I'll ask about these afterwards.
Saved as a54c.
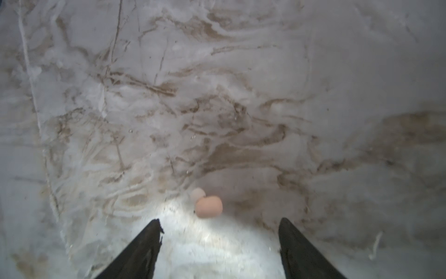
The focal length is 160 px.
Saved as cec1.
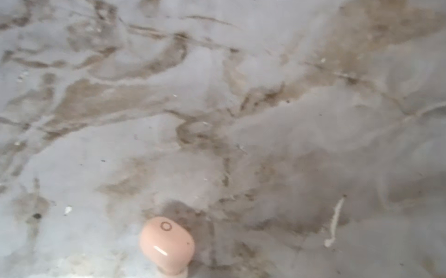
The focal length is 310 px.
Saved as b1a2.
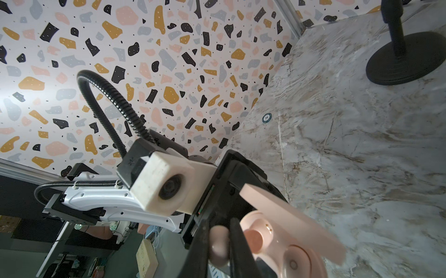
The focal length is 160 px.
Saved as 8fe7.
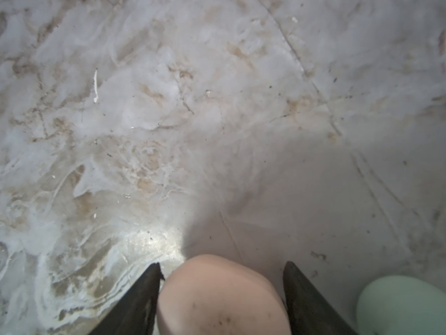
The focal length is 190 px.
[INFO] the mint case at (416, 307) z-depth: 7 cm
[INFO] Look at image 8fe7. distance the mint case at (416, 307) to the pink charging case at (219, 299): 7 cm
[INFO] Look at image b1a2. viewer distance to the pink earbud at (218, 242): 8 cm
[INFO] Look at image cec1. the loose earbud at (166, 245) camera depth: 12 cm
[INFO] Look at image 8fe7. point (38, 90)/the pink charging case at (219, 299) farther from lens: Point (38, 90)
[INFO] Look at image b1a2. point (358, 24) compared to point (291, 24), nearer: Point (358, 24)
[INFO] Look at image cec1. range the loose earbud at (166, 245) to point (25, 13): 11 cm
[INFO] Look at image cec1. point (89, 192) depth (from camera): 13 cm
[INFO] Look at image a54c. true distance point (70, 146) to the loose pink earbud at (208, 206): 16 cm
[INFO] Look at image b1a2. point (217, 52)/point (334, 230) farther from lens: Point (217, 52)
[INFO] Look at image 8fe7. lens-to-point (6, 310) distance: 14 cm
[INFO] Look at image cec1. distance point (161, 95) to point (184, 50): 2 cm
